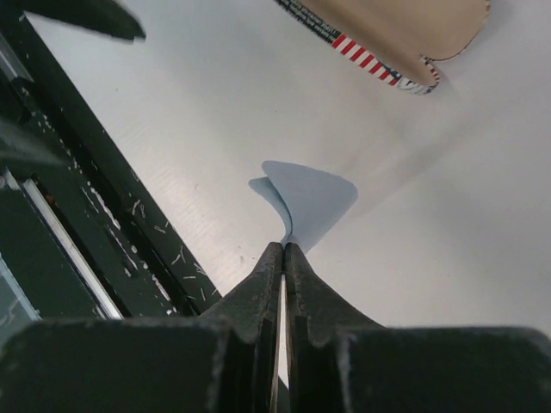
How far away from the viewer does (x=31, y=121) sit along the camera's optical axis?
1.170 ft

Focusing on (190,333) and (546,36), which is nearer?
(190,333)

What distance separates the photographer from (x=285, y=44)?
0.312 meters

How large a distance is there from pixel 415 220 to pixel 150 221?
234mm

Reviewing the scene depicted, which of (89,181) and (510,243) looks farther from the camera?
(89,181)

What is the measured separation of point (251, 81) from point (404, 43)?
127 millimetres

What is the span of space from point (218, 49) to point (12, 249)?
0.270m

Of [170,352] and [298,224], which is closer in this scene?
[170,352]

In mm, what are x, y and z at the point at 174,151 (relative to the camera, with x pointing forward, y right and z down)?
(331, -89, -49)

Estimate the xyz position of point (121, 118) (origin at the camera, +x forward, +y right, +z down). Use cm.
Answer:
(34.1, -14.0, -8.0)

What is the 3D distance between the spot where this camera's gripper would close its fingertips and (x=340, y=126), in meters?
0.181

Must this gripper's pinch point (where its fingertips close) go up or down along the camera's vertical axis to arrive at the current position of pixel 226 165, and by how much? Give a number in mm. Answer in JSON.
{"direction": "up", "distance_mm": 52}

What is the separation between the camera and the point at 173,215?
32.9cm

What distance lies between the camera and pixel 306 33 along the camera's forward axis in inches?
12.14

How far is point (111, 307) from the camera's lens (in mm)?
340

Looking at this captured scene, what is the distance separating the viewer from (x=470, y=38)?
0.840 ft

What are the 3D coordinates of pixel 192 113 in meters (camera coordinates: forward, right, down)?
(0.327, -0.073, -0.082)

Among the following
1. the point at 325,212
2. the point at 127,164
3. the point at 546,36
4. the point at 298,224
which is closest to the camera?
the point at 298,224

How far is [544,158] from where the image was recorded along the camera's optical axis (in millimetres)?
273

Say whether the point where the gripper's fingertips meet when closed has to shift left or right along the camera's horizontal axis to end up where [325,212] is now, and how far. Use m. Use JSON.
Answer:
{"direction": "right", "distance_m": 0.020}

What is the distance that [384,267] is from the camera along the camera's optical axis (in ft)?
0.971

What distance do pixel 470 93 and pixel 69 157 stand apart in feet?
1.161

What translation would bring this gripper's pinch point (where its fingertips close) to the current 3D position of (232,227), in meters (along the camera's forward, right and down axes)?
(0.171, -0.040, 0.001)

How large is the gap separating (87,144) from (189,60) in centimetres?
12.6

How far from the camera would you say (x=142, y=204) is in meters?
0.346

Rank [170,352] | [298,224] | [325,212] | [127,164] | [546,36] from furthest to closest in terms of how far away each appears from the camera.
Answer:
[127,164] → [546,36] → [325,212] → [298,224] → [170,352]

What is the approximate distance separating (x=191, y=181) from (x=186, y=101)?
70mm
